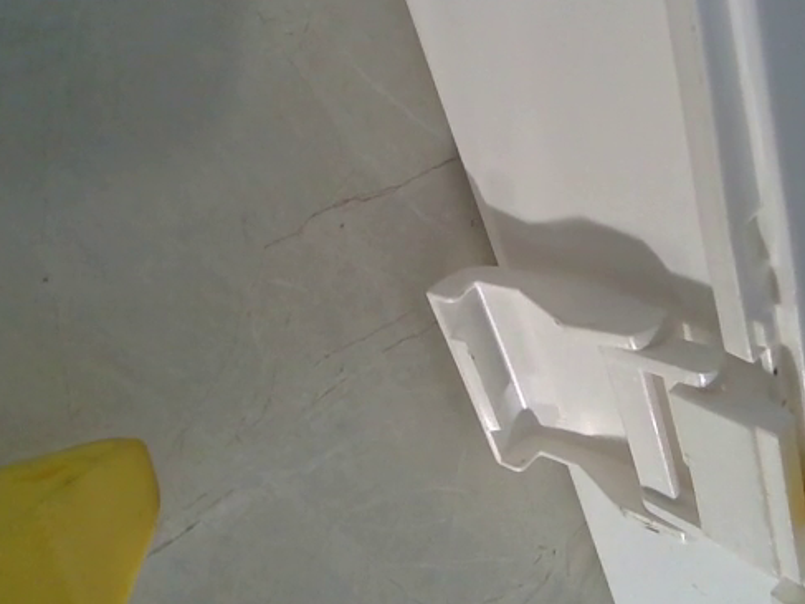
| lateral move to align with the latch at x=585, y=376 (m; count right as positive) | +0.019 |
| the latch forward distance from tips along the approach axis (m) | 0.025 |
